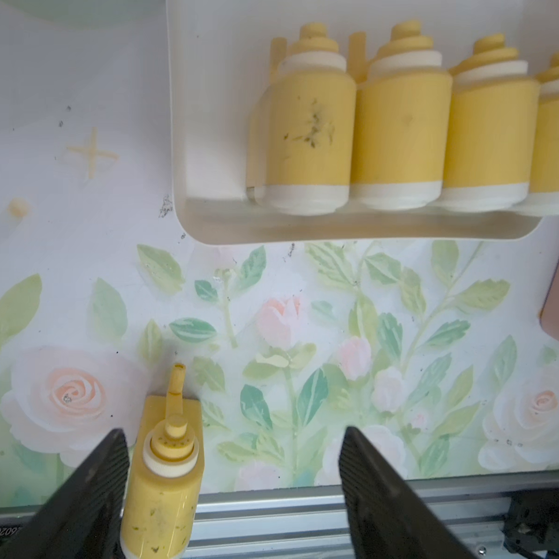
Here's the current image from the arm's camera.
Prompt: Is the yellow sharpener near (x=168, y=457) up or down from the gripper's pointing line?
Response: It's down in the gripper's frame.

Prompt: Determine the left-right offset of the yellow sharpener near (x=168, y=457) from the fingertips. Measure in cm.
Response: Close to 4.1 cm left.

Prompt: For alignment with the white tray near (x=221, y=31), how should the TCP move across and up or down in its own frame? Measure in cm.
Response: Move the gripper 1.1 cm left and 12.7 cm up.

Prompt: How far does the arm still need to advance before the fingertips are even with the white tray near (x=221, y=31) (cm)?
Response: 19.6 cm.

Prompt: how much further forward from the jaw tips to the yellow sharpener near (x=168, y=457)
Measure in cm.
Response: Something like 5.7 cm.

